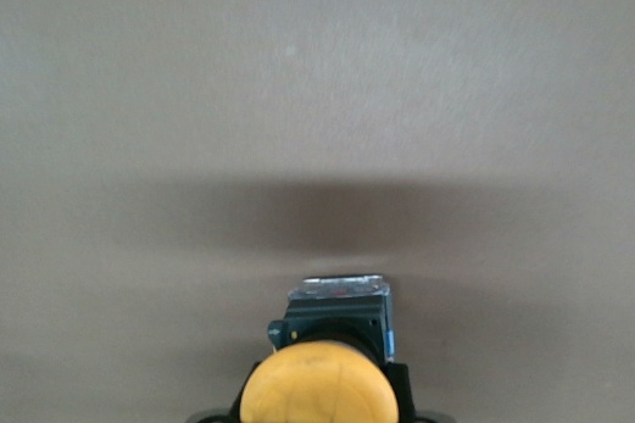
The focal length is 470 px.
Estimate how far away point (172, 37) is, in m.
0.179
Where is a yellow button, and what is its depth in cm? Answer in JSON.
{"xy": [318, 405], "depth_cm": 10.9}
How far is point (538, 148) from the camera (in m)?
0.184
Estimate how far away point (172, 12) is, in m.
0.178
